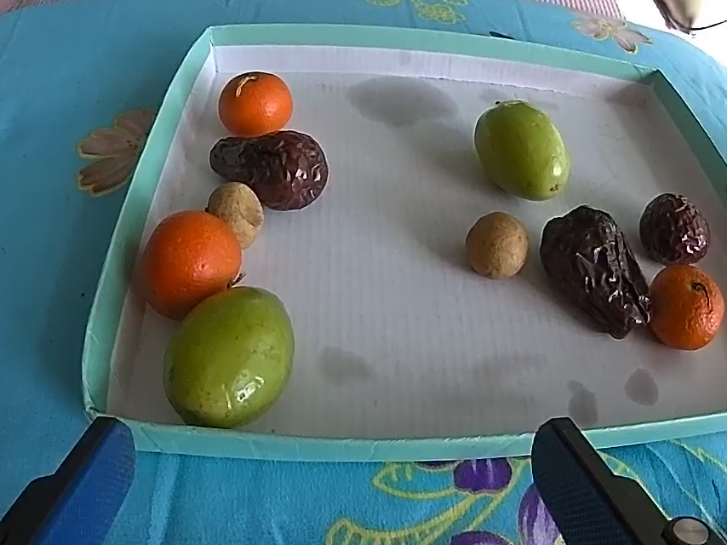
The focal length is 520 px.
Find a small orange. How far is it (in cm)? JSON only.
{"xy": [256, 105], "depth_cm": 23.5}
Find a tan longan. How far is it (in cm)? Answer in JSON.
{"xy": [237, 214], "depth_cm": 19.9}
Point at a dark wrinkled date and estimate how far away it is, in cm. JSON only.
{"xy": [271, 169], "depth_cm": 20.5}
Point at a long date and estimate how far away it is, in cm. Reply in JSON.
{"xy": [592, 269], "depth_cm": 18.2}
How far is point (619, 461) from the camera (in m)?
0.163
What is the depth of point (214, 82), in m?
0.288
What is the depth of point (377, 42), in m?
0.282
